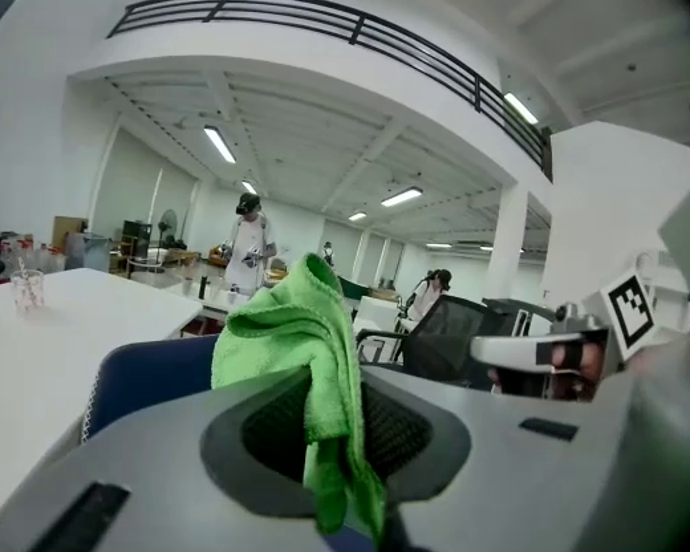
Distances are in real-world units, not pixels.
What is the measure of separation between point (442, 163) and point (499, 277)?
165.8cm

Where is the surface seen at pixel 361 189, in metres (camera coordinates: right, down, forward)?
(0.384, -1.896, 4.164)

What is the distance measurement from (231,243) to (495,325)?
2049 mm

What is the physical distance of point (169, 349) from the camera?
0.243 meters

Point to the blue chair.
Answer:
(147, 382)

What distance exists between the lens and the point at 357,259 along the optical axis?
558.8 cm

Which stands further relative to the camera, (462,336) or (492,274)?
(492,274)

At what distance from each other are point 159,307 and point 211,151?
4487 mm

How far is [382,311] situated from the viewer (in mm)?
4220

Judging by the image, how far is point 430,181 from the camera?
303.6 centimetres

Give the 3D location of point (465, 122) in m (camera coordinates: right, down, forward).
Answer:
(1.165, -1.424, 1.475)

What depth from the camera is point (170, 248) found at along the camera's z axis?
3.755 m

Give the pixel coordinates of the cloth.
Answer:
(295, 328)

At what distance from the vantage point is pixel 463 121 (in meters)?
1.470

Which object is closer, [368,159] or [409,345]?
[409,345]

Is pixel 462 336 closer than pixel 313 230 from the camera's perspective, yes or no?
Yes

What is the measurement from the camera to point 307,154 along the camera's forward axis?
120.87 inches

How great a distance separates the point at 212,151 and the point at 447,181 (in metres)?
4.570

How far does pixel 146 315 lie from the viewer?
439 mm
